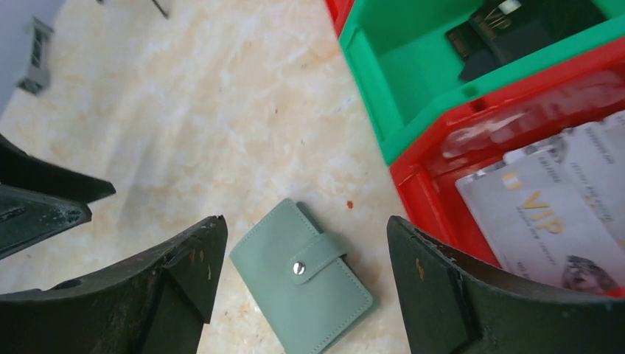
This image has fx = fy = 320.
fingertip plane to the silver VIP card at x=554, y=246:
0.009 m
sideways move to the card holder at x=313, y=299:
Right: 0.005 m
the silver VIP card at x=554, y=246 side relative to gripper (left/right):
Right
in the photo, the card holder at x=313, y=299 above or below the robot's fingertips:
Below
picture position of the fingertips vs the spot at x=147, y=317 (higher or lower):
Higher
